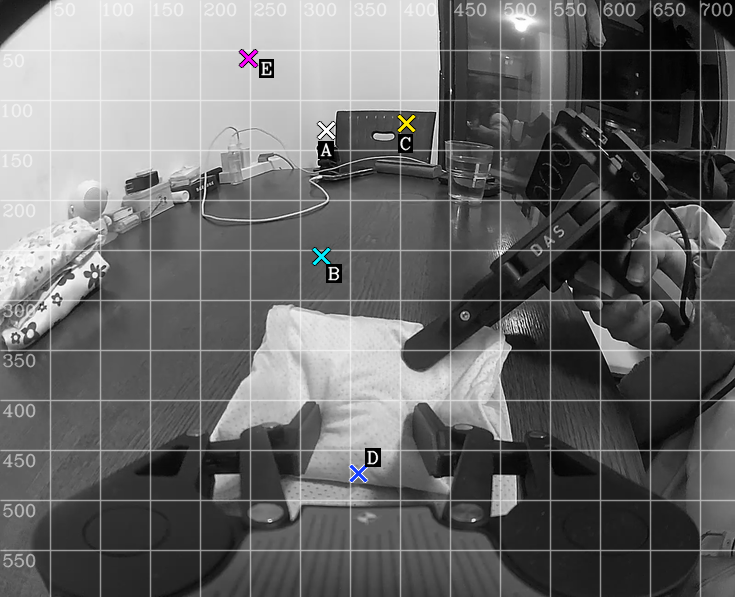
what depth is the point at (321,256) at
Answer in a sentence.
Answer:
From the viewpoint of this photo, the point at (321,256) is 35.6 cm away.
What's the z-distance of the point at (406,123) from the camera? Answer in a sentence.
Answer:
By my estimate, the point at (406,123) is 109.7 cm from the camera.
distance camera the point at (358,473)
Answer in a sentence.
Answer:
The camera is separated from the point at (358,473) by 13.6 cm.
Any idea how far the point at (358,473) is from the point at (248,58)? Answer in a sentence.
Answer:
The point at (358,473) and the point at (248,58) sit about 121.1 cm from each other.
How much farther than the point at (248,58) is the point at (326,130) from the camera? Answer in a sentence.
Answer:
How much farther the point at (326,130) is than the point at (248,58) from the camera: 57.4 cm.
